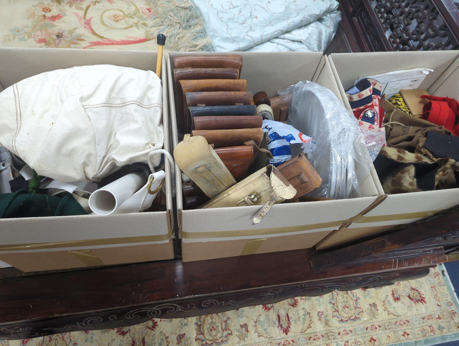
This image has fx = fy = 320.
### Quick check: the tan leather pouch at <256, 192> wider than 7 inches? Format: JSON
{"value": false}

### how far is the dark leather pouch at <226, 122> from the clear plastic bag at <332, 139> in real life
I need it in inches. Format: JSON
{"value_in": 11.3}

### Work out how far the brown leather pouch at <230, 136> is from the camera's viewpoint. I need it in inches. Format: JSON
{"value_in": 29.5}

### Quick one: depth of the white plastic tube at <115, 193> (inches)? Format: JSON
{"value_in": 24.5}

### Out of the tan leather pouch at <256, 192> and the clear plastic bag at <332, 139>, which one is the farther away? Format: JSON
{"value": "clear plastic bag"}

